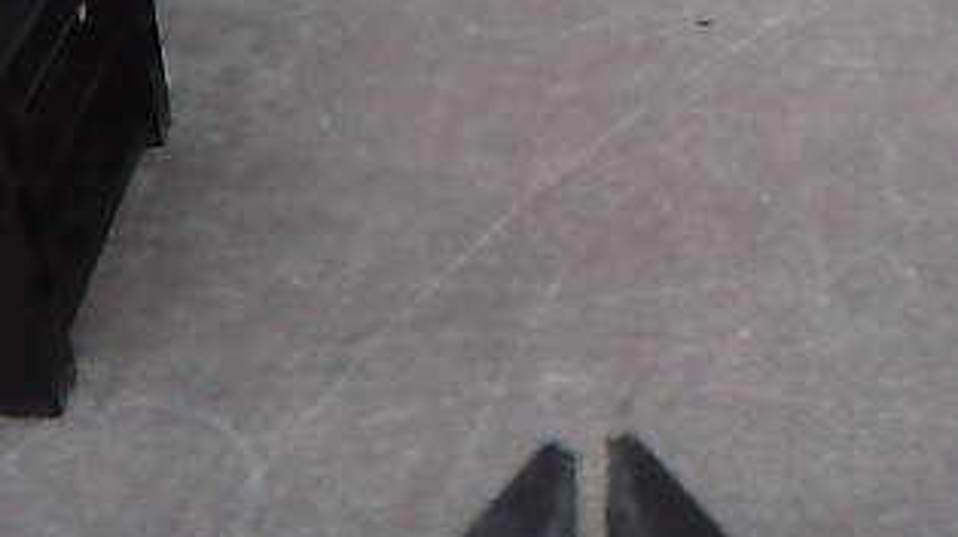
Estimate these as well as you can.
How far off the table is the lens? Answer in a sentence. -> The camera is at 8.2 inches.
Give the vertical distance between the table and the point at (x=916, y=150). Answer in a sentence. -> Its height is 0.0 inches.
